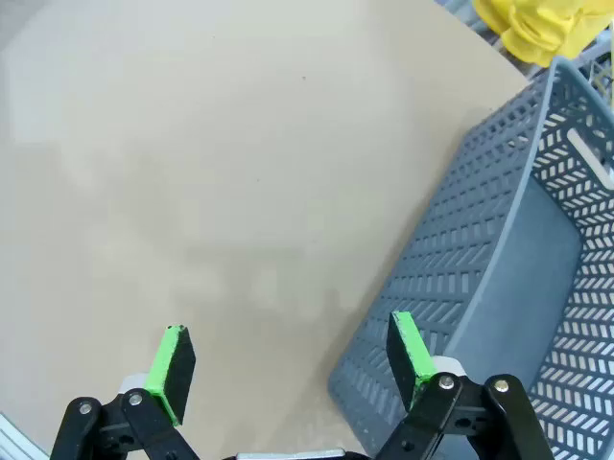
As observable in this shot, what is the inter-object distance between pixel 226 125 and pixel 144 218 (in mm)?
94

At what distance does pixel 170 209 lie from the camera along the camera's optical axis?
9.41 inches

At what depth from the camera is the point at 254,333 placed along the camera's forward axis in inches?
9.53

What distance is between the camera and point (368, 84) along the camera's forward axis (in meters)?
0.28

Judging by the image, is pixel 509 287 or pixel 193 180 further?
pixel 509 287

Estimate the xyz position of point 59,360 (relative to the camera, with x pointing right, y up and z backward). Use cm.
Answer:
(-18.9, -9.2, -20.8)

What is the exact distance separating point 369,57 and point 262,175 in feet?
0.51

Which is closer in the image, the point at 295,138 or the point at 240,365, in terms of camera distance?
the point at 240,365

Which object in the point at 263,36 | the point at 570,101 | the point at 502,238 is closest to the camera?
the point at 502,238

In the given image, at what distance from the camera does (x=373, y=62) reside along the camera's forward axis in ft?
0.94

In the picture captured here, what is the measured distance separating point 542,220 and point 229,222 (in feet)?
1.01

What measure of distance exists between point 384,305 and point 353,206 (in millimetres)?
79

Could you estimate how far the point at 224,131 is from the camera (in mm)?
253

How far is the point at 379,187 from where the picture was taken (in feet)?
0.90

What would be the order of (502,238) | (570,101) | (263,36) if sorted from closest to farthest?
(502,238) → (570,101) → (263,36)

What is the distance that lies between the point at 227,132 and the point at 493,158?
19.3 centimetres

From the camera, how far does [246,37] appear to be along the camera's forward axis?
266 mm

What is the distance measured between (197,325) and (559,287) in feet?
1.17

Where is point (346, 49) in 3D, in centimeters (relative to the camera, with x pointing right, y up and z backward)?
(3.6, 17.3, -28.4)

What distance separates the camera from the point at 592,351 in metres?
0.24

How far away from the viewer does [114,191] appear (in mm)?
231

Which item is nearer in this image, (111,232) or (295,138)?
(111,232)

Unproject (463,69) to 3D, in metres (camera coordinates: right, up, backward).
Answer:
(0.165, 0.179, -0.311)
